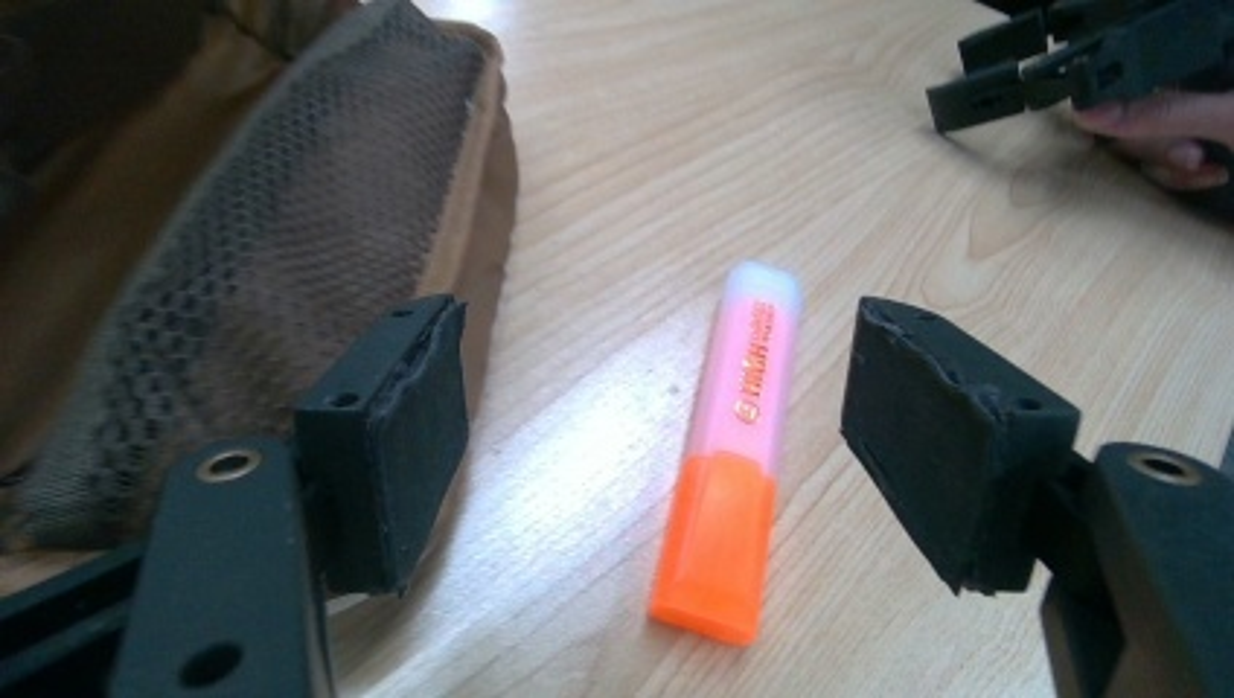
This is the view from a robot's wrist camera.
Input: If things can only be pushed leftward in the camera's view, which of the orange highlighter seen at (714, 559) or the brown pouch seen at (283, 199) should be pushed to widen the gap between them?
[A] the orange highlighter [B] the brown pouch
Output: B
Input: Of the brown pouch seen at (283, 199) and the orange highlighter seen at (714, 559), how many sit further left in the photo than the orange highlighter seen at (714, 559): one or none?
[A] one [B] none
Output: A
